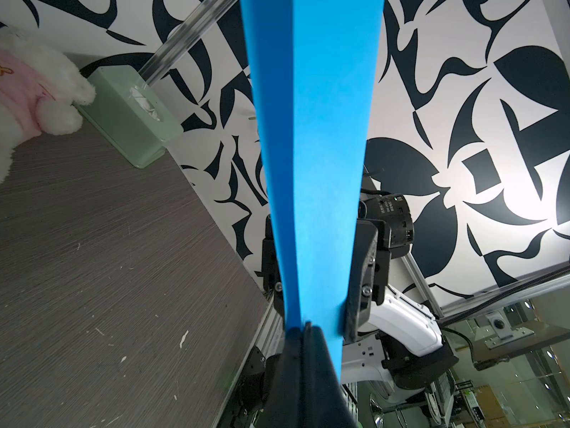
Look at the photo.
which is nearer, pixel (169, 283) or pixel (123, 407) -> pixel (123, 407)
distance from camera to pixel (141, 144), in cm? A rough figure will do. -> 58 cm
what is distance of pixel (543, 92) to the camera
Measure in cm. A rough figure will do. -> 51 cm
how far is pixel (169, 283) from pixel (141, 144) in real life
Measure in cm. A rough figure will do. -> 30 cm
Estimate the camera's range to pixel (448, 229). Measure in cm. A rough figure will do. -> 64 cm
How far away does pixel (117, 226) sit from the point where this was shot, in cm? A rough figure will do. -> 50 cm
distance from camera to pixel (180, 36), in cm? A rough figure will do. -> 65 cm
